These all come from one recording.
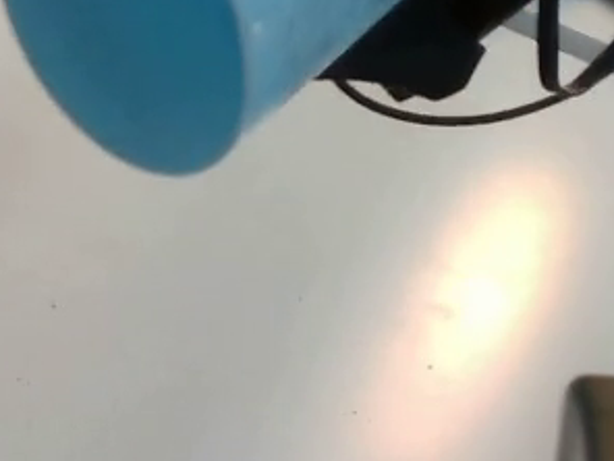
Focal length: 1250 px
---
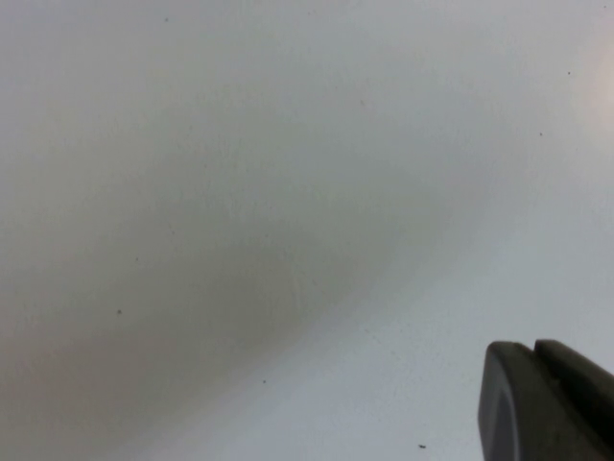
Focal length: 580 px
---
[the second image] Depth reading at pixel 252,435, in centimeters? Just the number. 13.8
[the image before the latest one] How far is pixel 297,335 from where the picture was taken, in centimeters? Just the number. 60.8
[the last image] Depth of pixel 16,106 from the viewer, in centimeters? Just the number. 13.2
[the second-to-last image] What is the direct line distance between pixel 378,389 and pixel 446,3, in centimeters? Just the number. 30.9
